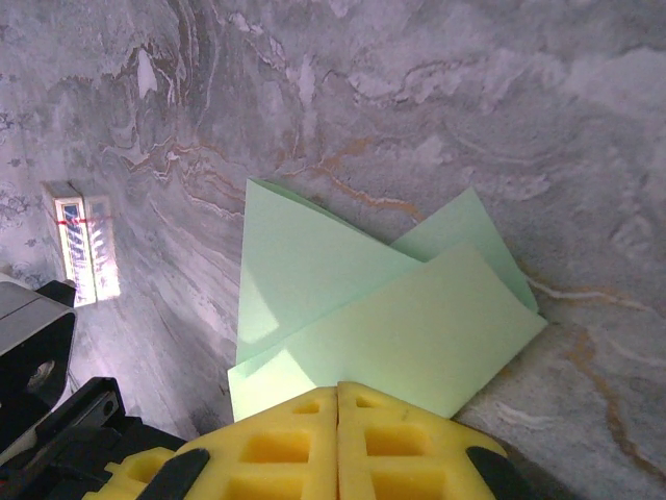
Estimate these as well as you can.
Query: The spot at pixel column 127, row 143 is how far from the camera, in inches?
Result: It's roughly 7.6 in from the lens.
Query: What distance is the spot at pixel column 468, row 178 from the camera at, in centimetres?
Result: 6.4 cm from the camera.
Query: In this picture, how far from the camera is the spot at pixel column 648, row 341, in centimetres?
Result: I'd say 4.9 cm.
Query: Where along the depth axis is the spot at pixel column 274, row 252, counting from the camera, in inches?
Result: It's about 4.1 in away.
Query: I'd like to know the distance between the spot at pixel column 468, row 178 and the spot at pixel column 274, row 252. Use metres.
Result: roughly 0.056 m
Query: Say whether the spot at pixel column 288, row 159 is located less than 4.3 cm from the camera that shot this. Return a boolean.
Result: False
